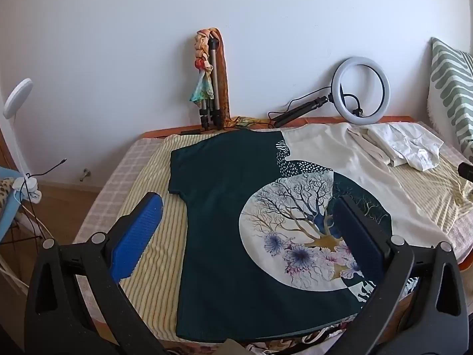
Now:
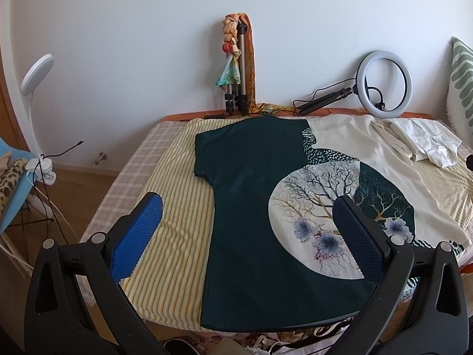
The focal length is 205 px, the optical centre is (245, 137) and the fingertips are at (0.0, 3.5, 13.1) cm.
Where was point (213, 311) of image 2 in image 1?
[188, 323]
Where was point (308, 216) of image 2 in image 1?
[279, 230]
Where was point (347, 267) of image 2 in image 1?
[319, 279]
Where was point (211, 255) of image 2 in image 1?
[184, 270]
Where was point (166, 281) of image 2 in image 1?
[144, 295]
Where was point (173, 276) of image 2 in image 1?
[151, 290]
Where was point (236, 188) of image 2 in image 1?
[209, 204]
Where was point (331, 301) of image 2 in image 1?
[303, 313]
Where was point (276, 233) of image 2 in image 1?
[246, 248]
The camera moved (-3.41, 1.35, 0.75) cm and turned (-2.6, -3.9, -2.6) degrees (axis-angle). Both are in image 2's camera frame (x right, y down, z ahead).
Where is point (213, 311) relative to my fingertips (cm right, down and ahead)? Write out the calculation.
Match in image 1: (188, 323)
Lens distortion: too large to triangulate
Depth ≈ 19.1 cm
Right of the camera ≈ -4.2 cm
Down from the camera ≈ 22.5 cm
From the fingertips = (right, down, depth) - fingertips = (-4.2, 22.5, 19.1) - (0.0, 3.5, 13.1) = (-4.2, 19.0, 6.0) cm
Between the fingers? no
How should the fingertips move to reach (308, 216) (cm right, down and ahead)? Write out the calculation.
Match in image 1: (279, 230)
Lens distortion: too large to triangulate
Depth ≈ 32.4 cm
Right of the camera ≈ 10.8 cm
Down from the camera ≈ 13.7 cm
From the fingertips = (right, down, depth) - fingertips = (10.8, 13.7, 32.4) - (0.0, 3.5, 13.1) = (10.8, 10.2, 19.3) cm
Between the fingers? no
